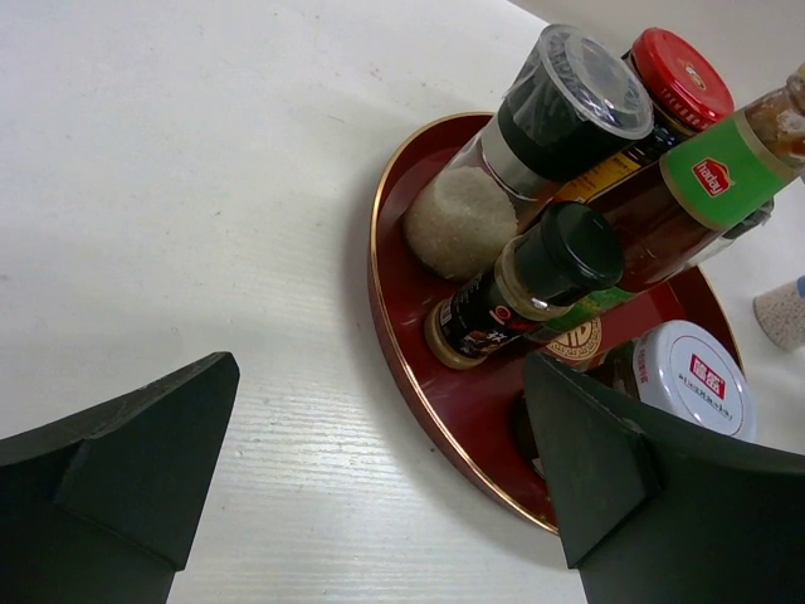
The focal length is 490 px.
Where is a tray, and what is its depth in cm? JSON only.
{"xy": [462, 408], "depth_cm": 26.2}
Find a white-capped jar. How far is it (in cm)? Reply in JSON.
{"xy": [674, 368], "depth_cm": 20.0}
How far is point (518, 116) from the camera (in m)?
0.211
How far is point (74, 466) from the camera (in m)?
0.077
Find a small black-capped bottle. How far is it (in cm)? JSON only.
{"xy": [569, 257], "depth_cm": 18.6}
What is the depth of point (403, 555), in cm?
21.7
